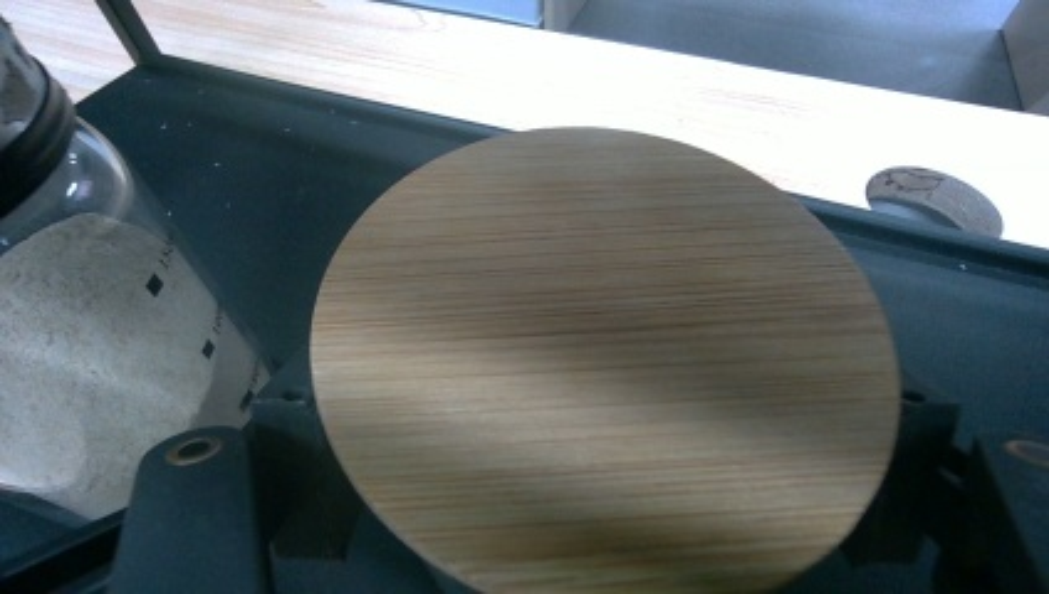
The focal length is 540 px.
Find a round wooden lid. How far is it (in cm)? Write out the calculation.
Location: (602, 352)
Endpoints: (312, 360), (894, 360)
Span in pixels = 894 − 312 = 582 px
Physical span ≈ 5.8 cm
Distance from the camera = focal length × physical span / span in pixels = 540 × 5.8 / 582 = 5.4 cm
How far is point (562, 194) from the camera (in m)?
0.07
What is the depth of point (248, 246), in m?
0.18
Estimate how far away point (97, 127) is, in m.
0.22
